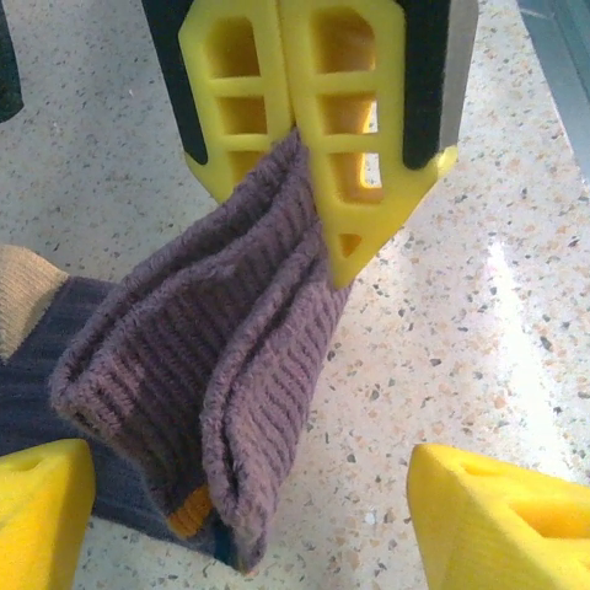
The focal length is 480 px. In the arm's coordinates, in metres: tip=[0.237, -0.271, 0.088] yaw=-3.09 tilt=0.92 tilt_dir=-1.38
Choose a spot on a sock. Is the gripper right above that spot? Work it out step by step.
Sock: at (191, 369)
Where the gripper would land: (248, 470)
Error right in the image ≈ -0.010 m
Error up in the image ≈ 0.018 m
Image right, in the arm's axes = (cos(yaw), sin(yaw)) = (cos(-3.09), sin(-3.09)) = (-0.999, -0.052)
Image up, in the arm's axes = (-sin(yaw), cos(yaw)) = (0.052, -0.999)
Move = error right × image right + error up × image up = -0.010 × (-0.999, -0.052) + 0.018 × (0.052, -0.999) = (0.011, -0.017) m
Target = tip + move = (0.237, -0.271) + (0.011, -0.017) = (0.248, -0.288) m
Distance to move = √(0.011² + (-0.017)²) = 0.02025 m
Lined up (within 0.02 m)? 0.02025 ≥ 0.02, so no
